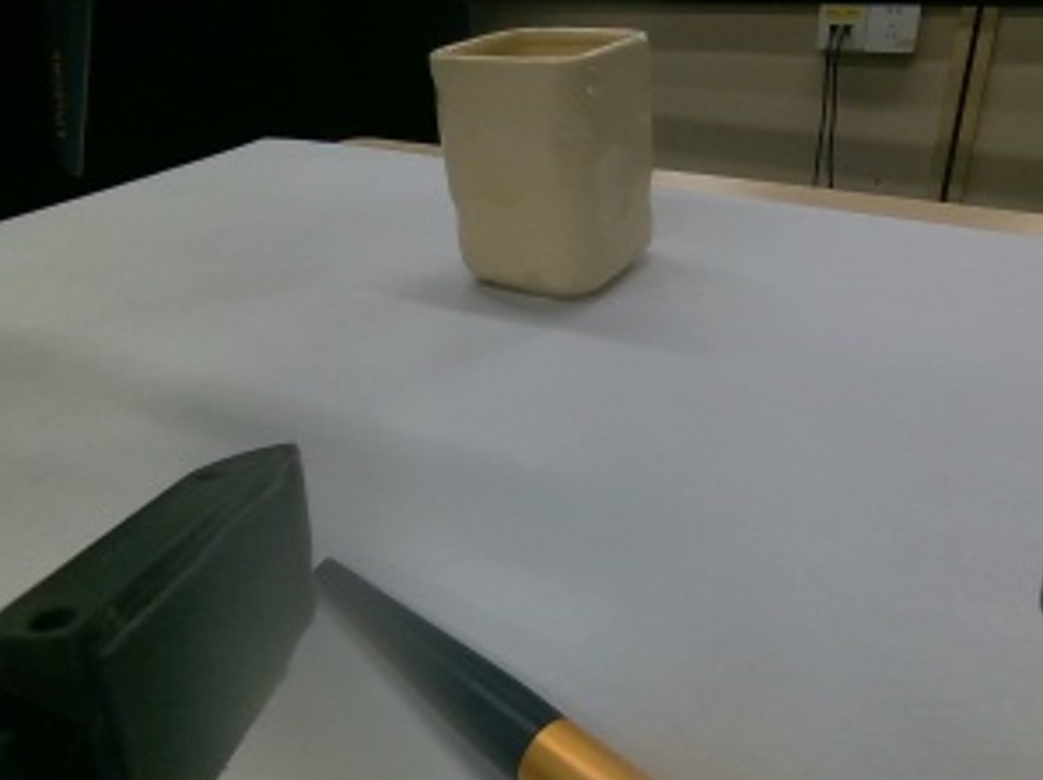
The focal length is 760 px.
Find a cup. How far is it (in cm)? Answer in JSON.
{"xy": [547, 159], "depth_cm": 32.2}
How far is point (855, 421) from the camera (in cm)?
27.0
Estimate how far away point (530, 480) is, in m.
0.253
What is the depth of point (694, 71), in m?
1.510
